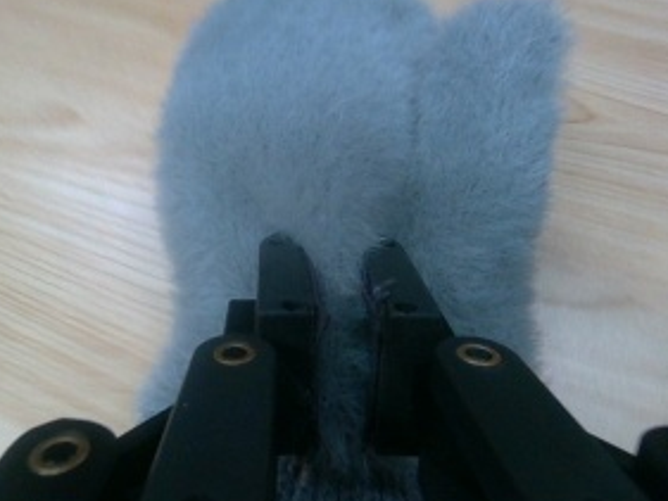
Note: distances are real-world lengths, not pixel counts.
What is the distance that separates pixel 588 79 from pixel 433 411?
164 millimetres

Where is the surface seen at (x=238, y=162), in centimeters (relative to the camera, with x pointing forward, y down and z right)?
(11.0, -1.9, -2.1)

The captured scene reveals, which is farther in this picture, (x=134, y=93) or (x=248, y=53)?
(x=134, y=93)

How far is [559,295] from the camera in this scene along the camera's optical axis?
0.500ft

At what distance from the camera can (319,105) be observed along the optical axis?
0.111 m

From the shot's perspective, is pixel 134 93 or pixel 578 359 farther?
pixel 134 93

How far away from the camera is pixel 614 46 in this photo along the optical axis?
0.197 m

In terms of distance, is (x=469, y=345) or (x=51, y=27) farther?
(x=51, y=27)

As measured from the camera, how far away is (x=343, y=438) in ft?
0.272

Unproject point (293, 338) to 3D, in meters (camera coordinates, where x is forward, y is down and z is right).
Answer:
(0.074, 0.013, -0.006)

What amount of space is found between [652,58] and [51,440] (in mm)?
219

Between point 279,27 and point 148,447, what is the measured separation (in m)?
0.107

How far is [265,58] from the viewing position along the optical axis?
0.123 m

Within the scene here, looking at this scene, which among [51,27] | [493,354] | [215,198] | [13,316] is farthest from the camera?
[51,27]

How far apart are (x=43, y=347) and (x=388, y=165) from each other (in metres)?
0.108

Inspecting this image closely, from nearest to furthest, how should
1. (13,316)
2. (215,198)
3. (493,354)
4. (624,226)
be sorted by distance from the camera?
(493,354), (215,198), (13,316), (624,226)

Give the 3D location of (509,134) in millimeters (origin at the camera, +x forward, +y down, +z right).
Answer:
(121, -26, 39)

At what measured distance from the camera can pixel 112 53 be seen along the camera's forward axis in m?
0.190

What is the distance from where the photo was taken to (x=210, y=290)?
10.6 centimetres

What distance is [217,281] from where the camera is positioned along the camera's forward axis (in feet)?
0.345

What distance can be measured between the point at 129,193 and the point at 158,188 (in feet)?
0.036

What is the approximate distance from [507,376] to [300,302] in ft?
0.095

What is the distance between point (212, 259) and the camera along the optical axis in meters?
0.108
